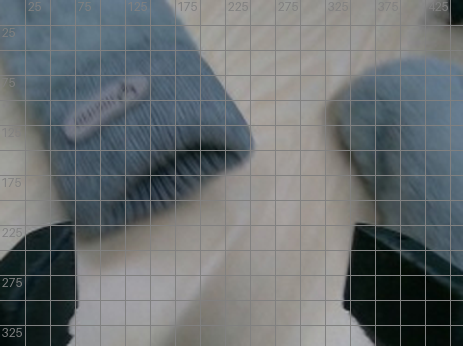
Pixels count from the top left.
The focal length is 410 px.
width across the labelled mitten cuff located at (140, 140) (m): 0.07
